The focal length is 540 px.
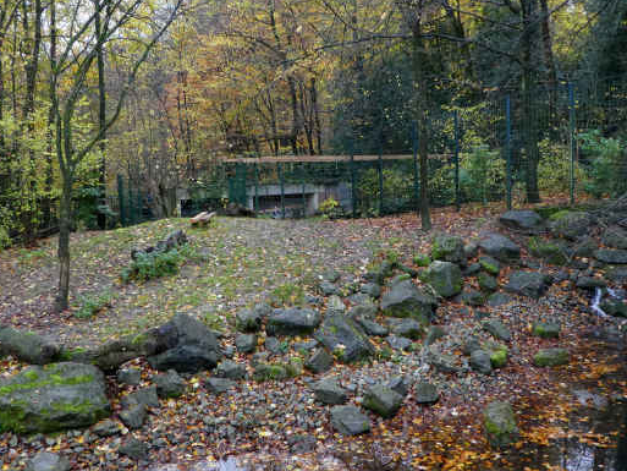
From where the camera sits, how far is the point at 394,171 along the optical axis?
12643 millimetres

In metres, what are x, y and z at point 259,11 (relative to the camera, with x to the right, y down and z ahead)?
(-1.58, -6.59, 16.00)

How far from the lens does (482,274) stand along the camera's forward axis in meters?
8.45

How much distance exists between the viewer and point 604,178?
1002cm

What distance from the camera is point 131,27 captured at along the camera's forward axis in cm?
843

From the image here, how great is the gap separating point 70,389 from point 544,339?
19.3 feet

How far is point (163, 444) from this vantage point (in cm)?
505

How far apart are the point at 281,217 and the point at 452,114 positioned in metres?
4.73

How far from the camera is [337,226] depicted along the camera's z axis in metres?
10.9

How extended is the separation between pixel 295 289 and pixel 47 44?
939 cm

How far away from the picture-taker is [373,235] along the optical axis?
32.9 ft

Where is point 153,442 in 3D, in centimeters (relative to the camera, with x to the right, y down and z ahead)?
(-150, 194, 506)

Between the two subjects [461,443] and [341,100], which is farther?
[341,100]

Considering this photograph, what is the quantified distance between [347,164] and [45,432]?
1007 cm

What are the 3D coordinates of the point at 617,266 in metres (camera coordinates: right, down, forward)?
(5.14, 0.52, 9.01)

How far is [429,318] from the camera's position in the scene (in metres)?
7.39

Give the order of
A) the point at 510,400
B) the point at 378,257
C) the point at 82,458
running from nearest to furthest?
the point at 82,458 → the point at 510,400 → the point at 378,257

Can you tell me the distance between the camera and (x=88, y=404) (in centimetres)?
518

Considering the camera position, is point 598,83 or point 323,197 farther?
point 323,197

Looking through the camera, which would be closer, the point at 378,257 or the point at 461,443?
the point at 461,443

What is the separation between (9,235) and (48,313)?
189 inches

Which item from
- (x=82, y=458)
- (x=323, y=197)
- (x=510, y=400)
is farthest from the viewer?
(x=323, y=197)

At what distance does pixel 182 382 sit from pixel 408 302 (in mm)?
3246
